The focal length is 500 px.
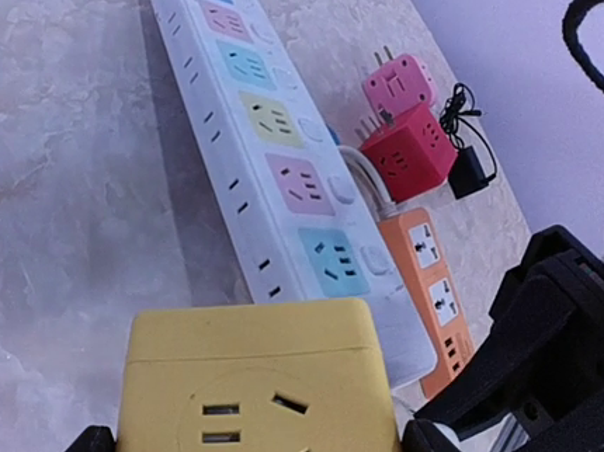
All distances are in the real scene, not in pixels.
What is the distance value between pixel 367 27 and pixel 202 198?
0.332 metres

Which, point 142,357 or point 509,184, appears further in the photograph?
point 509,184

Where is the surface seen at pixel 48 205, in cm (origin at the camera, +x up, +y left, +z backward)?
(1.0, 13.4, -23.9)

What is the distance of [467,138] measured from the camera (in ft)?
1.998

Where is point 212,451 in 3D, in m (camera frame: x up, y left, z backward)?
(-0.044, 0.016, -0.089)

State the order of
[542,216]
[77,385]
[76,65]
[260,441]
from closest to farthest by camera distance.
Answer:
1. [260,441]
2. [77,385]
3. [76,65]
4. [542,216]

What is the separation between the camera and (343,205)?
0.834 ft

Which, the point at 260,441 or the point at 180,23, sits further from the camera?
the point at 180,23

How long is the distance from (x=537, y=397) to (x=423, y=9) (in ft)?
2.289

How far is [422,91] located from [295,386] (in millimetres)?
387

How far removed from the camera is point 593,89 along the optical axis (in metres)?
0.591

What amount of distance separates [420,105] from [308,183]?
21.4cm

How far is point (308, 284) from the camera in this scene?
216mm

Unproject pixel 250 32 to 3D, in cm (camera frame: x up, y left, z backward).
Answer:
(12.4, 3.1, -30.1)

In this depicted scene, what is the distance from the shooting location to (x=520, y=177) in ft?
2.299

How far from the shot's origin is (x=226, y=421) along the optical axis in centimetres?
9.4

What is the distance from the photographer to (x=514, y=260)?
0.595 meters

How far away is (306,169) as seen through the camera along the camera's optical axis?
0.838 ft

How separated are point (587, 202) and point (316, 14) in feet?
1.547

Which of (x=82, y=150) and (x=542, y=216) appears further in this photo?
(x=542, y=216)

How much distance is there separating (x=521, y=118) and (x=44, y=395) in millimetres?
689

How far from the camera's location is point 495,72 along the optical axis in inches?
26.76

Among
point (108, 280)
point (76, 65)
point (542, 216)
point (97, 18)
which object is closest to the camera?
point (108, 280)
